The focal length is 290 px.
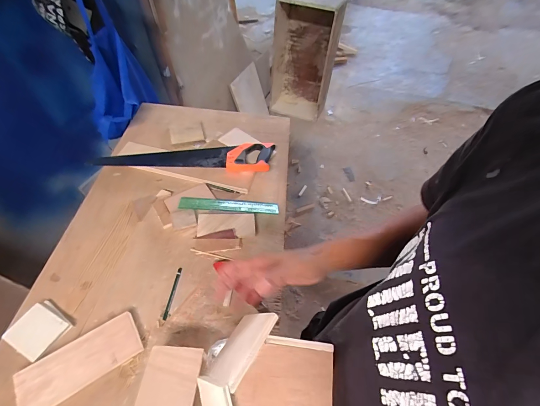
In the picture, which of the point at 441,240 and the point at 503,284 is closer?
the point at 503,284

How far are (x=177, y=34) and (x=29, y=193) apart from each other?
2.979 ft

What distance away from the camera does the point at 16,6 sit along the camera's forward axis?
2.321ft

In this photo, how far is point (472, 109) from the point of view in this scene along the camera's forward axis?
2212 mm

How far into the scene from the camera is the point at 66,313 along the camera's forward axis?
58.8 centimetres

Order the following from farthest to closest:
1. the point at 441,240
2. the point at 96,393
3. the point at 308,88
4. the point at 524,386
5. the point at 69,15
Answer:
the point at 308,88, the point at 69,15, the point at 96,393, the point at 441,240, the point at 524,386

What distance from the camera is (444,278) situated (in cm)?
22.7

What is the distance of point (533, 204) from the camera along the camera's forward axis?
7.40 inches

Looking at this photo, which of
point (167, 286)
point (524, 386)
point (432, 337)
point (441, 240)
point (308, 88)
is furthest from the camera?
point (308, 88)

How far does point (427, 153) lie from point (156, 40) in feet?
5.96

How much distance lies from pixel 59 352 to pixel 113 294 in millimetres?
127

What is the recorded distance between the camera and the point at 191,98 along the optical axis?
1660mm

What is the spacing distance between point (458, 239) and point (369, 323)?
0.13 metres

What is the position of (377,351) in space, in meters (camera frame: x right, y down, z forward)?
(0.106, 0.146, 0.280)

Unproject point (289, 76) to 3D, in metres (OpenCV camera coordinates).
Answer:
(0.156, -0.993, 2.232)

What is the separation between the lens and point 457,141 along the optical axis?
199.3 centimetres

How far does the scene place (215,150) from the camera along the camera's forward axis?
0.87m

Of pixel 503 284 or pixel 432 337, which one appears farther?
pixel 432 337

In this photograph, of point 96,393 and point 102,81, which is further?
point 102,81

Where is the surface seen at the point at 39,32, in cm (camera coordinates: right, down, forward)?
(-60.8, -45.0, 76.6)

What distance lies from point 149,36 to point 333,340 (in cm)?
122.3

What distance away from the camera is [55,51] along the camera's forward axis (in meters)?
0.81

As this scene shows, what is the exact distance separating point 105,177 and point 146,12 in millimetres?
669
